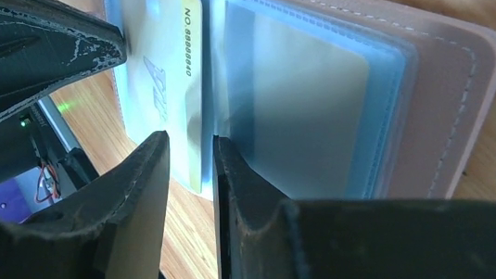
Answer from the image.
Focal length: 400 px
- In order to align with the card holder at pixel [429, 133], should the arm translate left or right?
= right
